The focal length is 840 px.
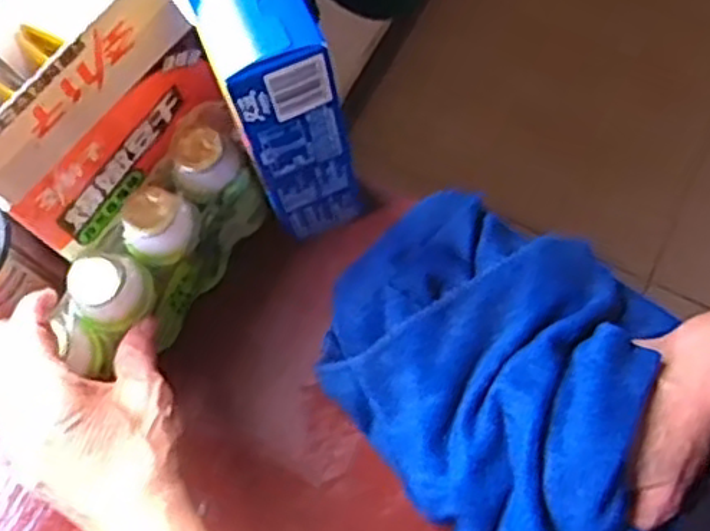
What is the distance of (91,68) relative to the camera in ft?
1.26

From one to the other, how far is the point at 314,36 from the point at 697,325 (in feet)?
0.87

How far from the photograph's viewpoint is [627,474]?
44.4 cm

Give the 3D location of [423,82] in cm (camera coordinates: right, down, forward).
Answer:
(12.7, -34.1, 155.2)

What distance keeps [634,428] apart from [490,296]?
4.23 inches

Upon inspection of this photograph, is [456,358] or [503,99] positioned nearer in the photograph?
[456,358]

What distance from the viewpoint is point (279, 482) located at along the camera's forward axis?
0.50 meters

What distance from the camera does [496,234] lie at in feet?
1.71

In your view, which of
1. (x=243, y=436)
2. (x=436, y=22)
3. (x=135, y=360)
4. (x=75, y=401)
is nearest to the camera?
(x=75, y=401)

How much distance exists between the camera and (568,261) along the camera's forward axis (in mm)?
494

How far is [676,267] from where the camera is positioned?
170.6cm

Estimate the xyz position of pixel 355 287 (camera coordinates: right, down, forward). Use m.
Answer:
(0.001, 0.013, 0.503)

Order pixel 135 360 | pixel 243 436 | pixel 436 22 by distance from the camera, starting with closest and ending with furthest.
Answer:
pixel 135 360, pixel 243 436, pixel 436 22

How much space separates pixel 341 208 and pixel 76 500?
223 millimetres

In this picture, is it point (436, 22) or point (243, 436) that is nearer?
point (243, 436)

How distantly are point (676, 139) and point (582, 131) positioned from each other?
21.5 centimetres

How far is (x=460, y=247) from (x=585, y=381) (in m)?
0.12

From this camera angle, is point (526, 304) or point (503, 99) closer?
point (526, 304)

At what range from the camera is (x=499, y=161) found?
1646 mm

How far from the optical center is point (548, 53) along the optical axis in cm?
167.5

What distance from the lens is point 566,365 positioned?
1.522 feet

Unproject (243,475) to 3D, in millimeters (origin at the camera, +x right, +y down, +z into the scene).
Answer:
(-65, 123, 499)

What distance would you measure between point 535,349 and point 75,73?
0.896 ft
